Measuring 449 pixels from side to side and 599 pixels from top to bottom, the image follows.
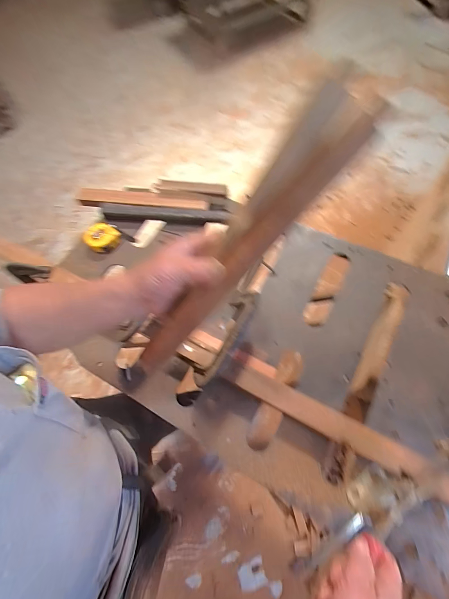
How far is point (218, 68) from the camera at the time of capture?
216.4cm

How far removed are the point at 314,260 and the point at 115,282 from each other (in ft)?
1.48

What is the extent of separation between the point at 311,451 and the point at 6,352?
0.46m

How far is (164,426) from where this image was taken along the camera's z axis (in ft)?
3.21

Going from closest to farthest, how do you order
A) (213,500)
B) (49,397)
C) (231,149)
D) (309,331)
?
1. (49,397)
2. (309,331)
3. (213,500)
4. (231,149)

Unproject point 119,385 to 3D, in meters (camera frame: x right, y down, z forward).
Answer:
(-0.204, 0.166, 0.563)

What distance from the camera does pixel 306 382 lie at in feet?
1.76

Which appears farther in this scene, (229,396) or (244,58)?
(244,58)

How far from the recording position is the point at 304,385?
0.53 meters

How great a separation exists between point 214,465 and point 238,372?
86.4 centimetres

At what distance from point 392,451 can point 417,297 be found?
0.997 feet

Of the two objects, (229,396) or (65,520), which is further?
(229,396)

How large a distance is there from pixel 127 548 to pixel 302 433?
12.04 inches

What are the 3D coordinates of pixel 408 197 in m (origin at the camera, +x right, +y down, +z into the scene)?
(0.990, -0.547, 1.562)

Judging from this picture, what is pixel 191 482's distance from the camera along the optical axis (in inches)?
47.46

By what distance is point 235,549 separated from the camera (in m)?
1.06

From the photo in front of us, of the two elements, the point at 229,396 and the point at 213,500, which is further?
the point at 213,500

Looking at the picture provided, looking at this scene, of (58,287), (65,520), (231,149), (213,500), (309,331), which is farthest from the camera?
(231,149)

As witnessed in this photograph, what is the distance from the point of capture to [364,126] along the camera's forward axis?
23.8cm

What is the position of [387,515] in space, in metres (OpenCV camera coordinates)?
(0.203, 0.269, 0.361)

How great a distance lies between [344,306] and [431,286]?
0.569 ft

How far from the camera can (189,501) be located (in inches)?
45.96

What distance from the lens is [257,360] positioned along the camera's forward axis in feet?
1.72
